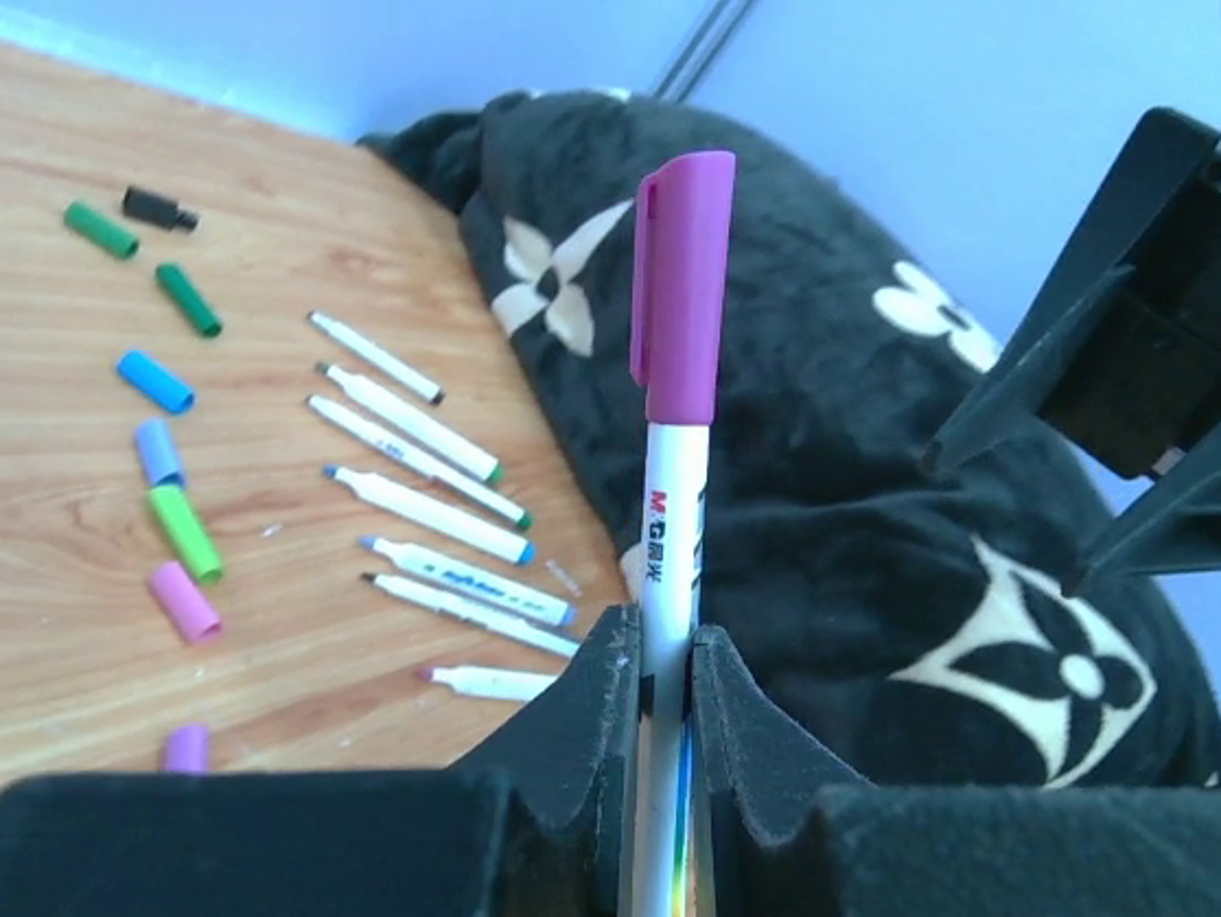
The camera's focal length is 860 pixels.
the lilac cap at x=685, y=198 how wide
roughly 0.6 inches
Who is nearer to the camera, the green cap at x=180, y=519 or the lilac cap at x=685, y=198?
the lilac cap
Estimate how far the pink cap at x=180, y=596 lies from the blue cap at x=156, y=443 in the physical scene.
roughly 3.0 inches
